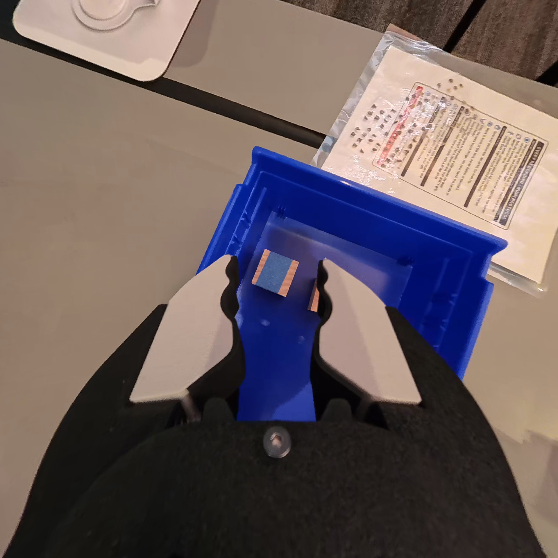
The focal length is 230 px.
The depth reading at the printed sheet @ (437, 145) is 11.5 inches.
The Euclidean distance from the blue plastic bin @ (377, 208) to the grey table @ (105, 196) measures 12.7 inches.
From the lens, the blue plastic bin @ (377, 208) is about 7.9 inches away.
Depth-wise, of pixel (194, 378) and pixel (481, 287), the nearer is pixel (194, 378).
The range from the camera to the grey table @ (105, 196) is 11.7 inches.
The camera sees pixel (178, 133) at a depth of 11.9 inches.
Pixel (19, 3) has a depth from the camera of 12.4 inches.
